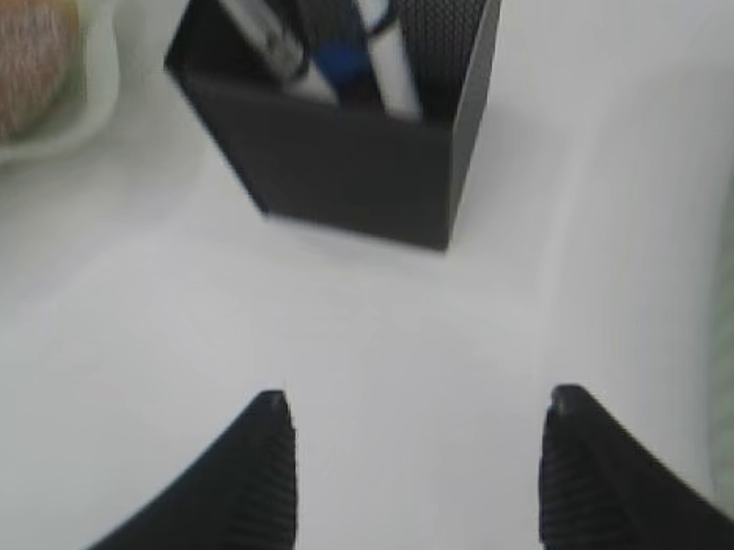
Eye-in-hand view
depth of point column 514, row 544 (mm) = 249
point column 249, row 517 ↔ point column 709, row 409 distance (mm) = 196
point column 728, row 66 depth (from camera) (mm) = 291
range offset point column 709, row 409 behind point column 249, row 517 (mm) = 152
true distance point column 422, row 475 to point column 206, row 198 (mm) = 128
distance from point column 714, row 184 to point column 514, row 544 (mm) = 148
point column 206, row 198 depth estimate (mm) = 294
point column 422, row 475 camera depth (mm) = 258
